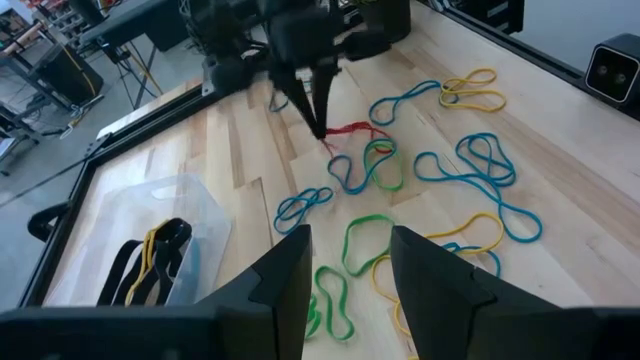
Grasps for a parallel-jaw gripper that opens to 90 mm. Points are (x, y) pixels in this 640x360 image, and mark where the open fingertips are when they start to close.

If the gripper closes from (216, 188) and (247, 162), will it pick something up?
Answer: No

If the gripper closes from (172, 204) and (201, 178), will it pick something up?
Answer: No

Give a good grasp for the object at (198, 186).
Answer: [[193, 206], [215, 186]]

